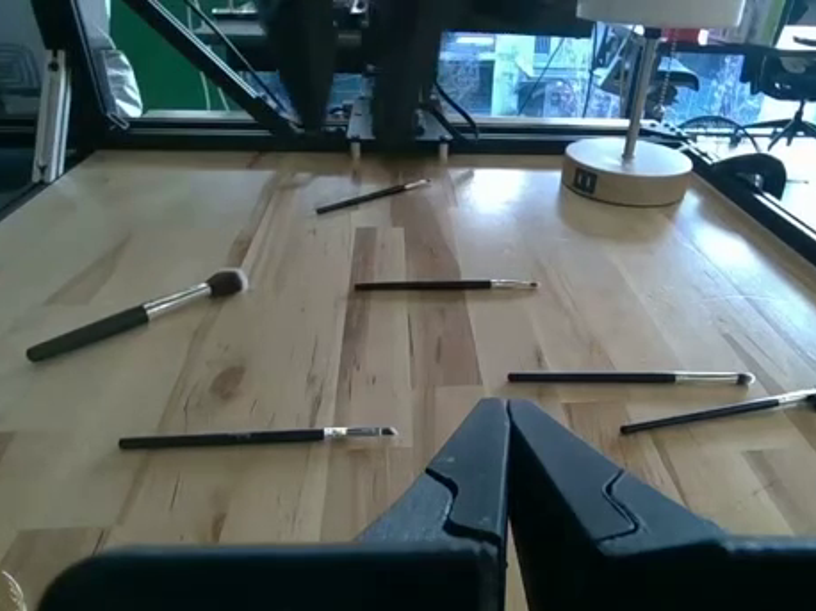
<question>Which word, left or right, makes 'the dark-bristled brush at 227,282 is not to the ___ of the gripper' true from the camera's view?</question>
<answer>right</answer>
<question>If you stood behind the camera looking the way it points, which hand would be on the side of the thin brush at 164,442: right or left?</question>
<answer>left</answer>
